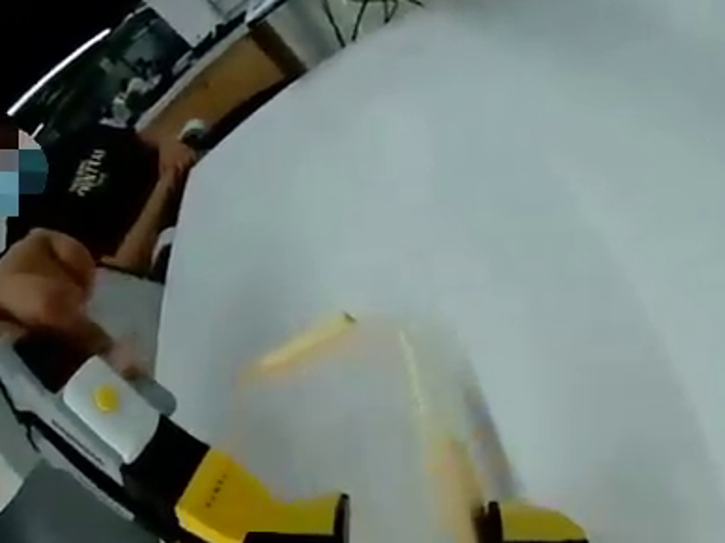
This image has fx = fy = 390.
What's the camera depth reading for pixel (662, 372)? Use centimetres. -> 13.7 centimetres.
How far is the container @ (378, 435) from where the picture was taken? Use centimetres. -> 20.3 centimetres.
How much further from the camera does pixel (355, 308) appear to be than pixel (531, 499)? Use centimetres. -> 11.2 centimetres.
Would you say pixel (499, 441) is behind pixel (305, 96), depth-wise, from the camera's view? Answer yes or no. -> No.
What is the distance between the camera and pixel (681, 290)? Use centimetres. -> 14.9 centimetres.
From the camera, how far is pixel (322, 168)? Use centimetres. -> 36.7 centimetres.
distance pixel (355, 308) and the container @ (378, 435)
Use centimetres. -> 8.5 centimetres.
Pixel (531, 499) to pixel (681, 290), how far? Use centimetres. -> 12.7 centimetres.
